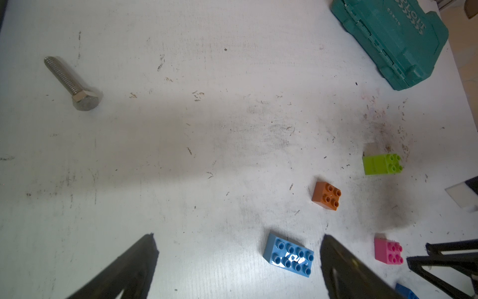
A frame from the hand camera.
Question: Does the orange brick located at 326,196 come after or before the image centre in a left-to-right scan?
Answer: after

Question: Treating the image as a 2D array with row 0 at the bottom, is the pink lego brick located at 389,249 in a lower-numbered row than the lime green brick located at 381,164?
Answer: yes

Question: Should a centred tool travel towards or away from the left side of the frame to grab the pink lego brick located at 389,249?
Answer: away from

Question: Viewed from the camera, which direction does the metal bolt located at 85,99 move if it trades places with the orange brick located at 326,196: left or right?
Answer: right

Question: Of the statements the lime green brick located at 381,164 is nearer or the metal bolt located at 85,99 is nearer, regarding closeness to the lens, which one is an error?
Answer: the lime green brick is nearer

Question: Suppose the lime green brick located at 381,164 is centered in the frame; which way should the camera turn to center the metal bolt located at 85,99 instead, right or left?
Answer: left

